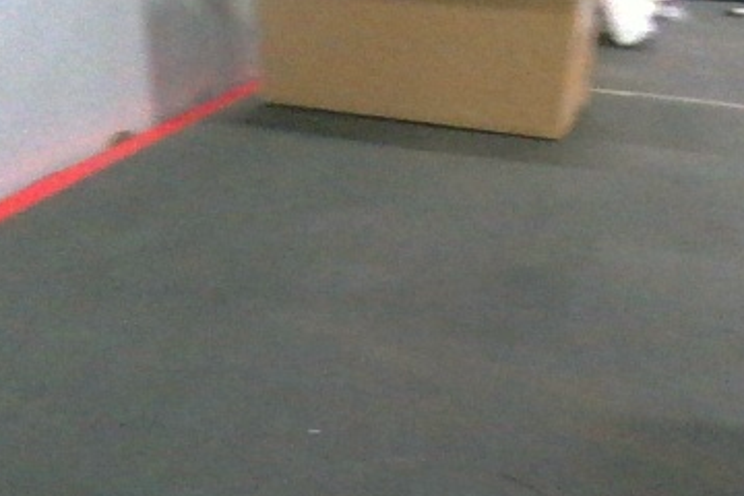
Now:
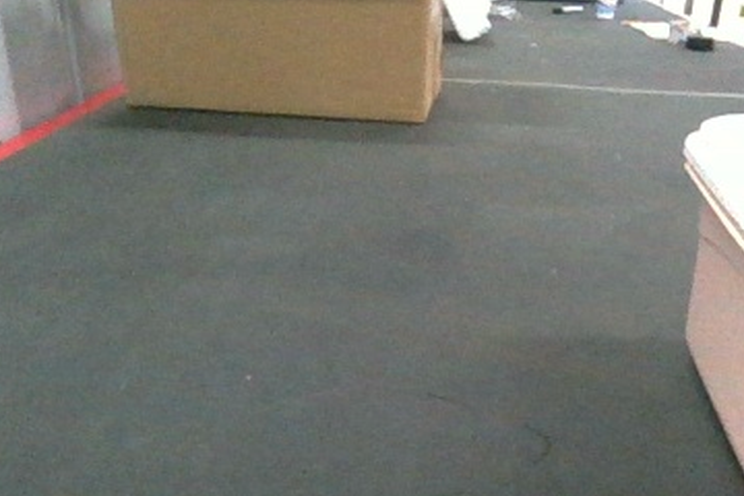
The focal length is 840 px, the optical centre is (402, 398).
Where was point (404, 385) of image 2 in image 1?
[477, 458]
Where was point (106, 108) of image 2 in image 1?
[240, 104]
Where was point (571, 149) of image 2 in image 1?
[717, 181]
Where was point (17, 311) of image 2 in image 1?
[104, 326]
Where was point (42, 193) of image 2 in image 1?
[158, 194]
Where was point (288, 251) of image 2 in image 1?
[387, 281]
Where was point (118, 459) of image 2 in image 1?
out of view
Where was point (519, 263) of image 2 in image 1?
[634, 318]
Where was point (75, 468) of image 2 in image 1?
out of view
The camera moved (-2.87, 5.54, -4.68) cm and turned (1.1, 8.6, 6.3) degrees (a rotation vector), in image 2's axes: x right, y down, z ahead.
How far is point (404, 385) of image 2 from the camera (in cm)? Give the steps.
In image 1: (477, 458)
Lens distortion: small
Without the rotation = (477, 458) rotated by (-1.1, -8.6, -6.3) degrees = (358, 472)
Parallax in y = 472 - 385 = 87 px
Pixels from centre = 472 - 398 = 74 px
Depth = (focal length * move down - pixels from centre * move ahead) / parallax = (840 * 5.54 - 74 * (-4.68)) / 87 = (4653.6 - (-346.32)) / 87 = 4999.92 / 87 = 57.5 cm
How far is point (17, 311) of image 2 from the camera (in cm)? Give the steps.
In image 1: (104, 326)
Lens distortion: small
Without the rotation = (104, 326) rotated by (-1.1, -8.6, -6.3) degrees = (-52, 380)
Parallax in x = -52 - 17 = -69 px
Pixels from centre = -52 - 402 = -454 px
Depth = (focal length * move right - pixels from centre * move ahead) / parallax = (840 * (-2.87) - (-454) * (-4.68)) / (-69) = (-2410.8 - 2124.72) / (-69) = -4535.52 / (-69) = 65.7 cm
